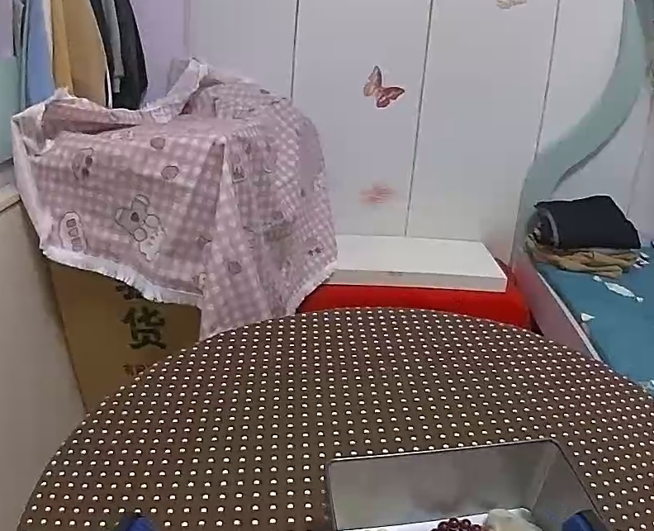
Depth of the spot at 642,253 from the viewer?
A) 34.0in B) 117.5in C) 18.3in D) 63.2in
D
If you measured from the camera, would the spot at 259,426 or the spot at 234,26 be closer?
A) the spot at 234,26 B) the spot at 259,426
B
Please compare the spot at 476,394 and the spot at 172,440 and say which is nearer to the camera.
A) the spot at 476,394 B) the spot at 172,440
B
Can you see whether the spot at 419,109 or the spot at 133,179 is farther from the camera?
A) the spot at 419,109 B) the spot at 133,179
A
